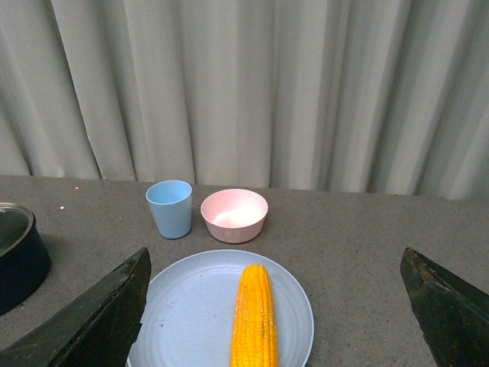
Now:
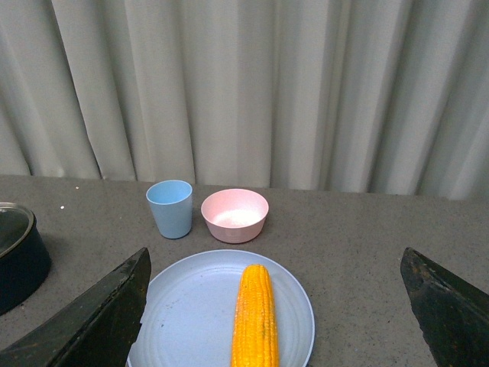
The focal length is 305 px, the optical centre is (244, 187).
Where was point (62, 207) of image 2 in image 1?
[61, 207]
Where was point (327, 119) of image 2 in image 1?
[326, 119]
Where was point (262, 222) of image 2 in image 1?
[261, 222]
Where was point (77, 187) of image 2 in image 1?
[77, 188]
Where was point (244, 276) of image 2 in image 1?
[244, 276]
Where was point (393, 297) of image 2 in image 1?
[392, 297]
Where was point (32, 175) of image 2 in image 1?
[32, 175]
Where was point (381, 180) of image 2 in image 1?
[380, 180]
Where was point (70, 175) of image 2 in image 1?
[70, 175]
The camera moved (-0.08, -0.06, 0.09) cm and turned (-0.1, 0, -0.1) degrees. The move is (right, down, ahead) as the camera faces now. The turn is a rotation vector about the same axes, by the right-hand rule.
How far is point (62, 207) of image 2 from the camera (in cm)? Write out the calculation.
Match in image 1: (61, 207)
Lens distortion: small
With the camera's turn undone = (61, 207) rotated by (0.1, 0, 0.1) degrees = (61, 206)
Parallax in x = 61 - 62 = -1 px, too small to triangulate
Estimated depth ~ 62.6 cm
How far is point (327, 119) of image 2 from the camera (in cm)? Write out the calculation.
Match in image 1: (326, 119)
Lens distortion: small
With the camera's turn undone = (326, 119) rotated by (0.1, 0, 0.1) degrees = (326, 119)
Parallax in x = 326 - 327 = -1 px, too small to triangulate
Estimated depth ~ 62.8 cm
